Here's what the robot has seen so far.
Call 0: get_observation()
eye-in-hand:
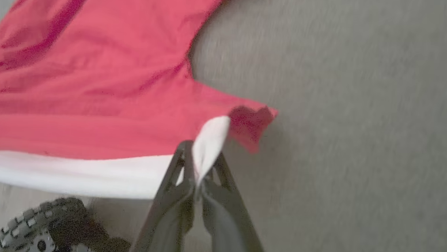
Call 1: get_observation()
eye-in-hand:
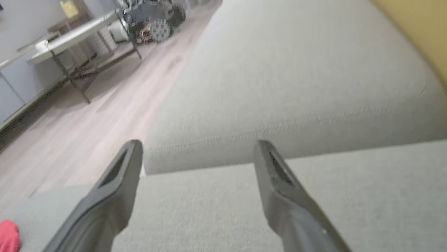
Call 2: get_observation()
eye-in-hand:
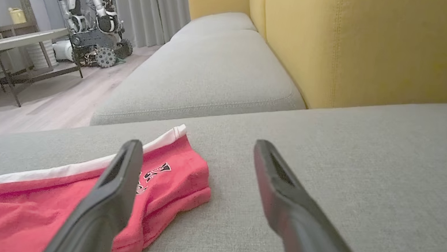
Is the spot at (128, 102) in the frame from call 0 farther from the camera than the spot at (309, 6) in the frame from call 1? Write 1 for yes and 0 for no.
0
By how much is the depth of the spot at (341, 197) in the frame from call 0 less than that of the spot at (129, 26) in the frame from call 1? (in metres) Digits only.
2.710
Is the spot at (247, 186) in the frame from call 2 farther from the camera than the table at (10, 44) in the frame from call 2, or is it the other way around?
table at (10, 44) in the frame from call 2
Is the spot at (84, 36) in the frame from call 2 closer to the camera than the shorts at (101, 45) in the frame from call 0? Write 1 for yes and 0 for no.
0
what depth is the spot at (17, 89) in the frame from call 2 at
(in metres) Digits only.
2.379
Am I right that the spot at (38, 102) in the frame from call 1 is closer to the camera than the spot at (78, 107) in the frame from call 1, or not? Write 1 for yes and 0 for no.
0
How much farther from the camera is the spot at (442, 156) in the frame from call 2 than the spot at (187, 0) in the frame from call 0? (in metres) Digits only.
0.117
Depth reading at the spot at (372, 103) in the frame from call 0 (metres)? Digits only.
0.189
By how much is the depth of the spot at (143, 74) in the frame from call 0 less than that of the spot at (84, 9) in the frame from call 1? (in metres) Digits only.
2.704
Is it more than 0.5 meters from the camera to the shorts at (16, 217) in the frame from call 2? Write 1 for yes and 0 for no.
0
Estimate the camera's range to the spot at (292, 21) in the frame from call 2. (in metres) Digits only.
0.856
